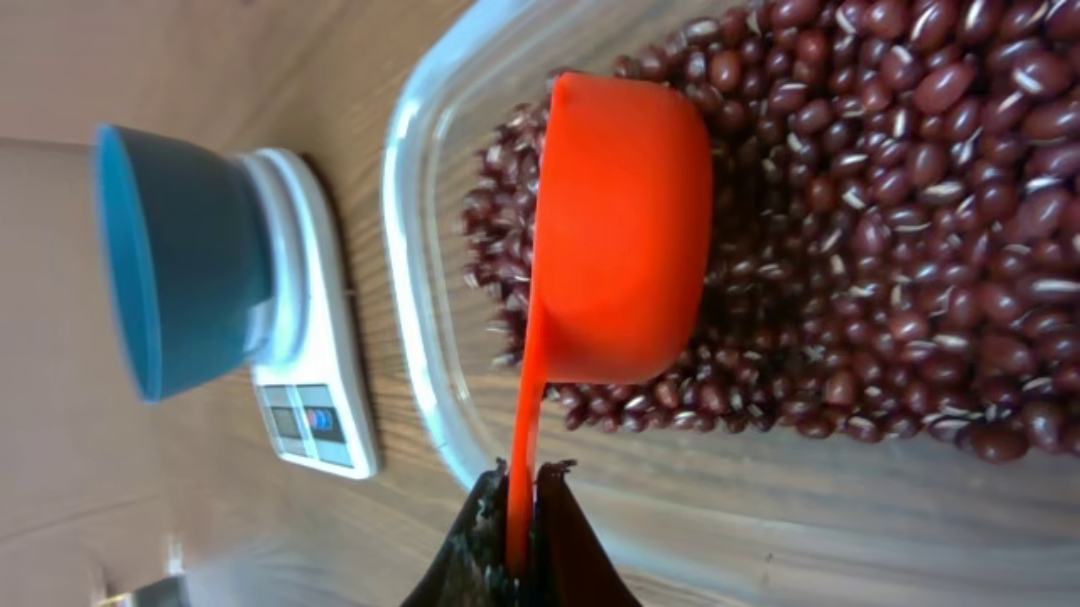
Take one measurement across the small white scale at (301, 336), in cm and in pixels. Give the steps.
Real size: about 21.5 cm
Edges: (267, 148), (324, 470)
Size in pixels = sqrt((324 - 267)^2 + (470 - 148)^2) = 327 px
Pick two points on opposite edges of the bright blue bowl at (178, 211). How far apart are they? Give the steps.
Real size: about 13.8 cm
Edges: (166, 138), (210, 380)
Size in pixels = sqrt((210 - 166)^2 + (380 - 138)^2) = 246 px
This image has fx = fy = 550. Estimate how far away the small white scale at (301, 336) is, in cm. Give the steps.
Depth = focal length * real size / size in pixels = 550 * 21.5 / 327 = 36.2 cm
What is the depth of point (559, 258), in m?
0.094
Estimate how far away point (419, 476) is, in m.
0.307
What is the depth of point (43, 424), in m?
0.881
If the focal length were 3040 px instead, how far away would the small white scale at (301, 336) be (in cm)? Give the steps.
Depth = focal length * real size / size in pixels = 3040 * 21.5 / 327 = 199.9 cm
